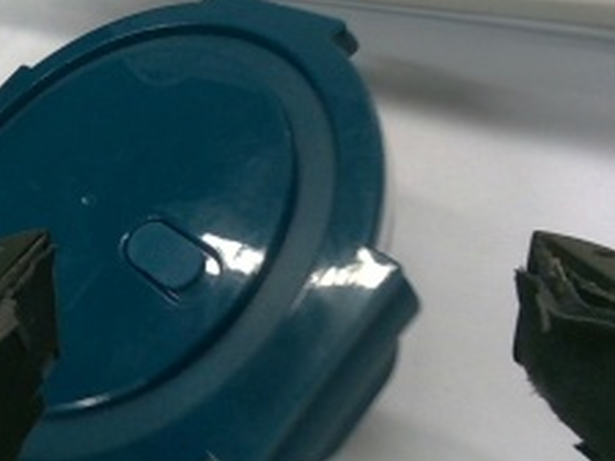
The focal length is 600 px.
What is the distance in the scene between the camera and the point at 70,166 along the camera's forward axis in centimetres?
15.9

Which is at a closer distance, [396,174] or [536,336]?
[536,336]

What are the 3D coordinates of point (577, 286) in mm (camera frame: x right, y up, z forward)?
(36, -8, 85)

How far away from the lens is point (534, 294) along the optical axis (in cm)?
9.2

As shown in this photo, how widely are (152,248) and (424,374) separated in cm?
8.7

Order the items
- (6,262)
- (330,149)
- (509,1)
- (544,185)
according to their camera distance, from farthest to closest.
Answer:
(509,1)
(544,185)
(330,149)
(6,262)

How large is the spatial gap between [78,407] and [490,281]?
12.1cm

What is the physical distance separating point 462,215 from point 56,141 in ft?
0.415

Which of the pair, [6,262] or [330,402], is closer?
[6,262]

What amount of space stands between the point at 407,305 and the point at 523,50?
13.9 centimetres

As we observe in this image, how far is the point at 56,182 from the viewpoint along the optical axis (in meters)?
0.157

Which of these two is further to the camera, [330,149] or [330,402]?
[330,149]

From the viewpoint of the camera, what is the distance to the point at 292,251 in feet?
0.414

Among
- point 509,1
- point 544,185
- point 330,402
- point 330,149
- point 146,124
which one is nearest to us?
point 330,402

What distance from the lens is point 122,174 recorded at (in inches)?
5.94

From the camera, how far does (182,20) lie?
0.583 feet

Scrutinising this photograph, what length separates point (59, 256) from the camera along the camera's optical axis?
0.144 meters

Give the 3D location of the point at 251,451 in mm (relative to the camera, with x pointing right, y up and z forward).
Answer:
(-10, -40, 107)

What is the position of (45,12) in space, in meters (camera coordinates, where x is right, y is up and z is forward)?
(-0.157, 0.131, 0.340)

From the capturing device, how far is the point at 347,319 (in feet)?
0.378

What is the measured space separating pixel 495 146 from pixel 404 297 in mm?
103

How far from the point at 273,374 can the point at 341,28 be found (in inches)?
3.65

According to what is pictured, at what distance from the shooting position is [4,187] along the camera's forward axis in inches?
6.42
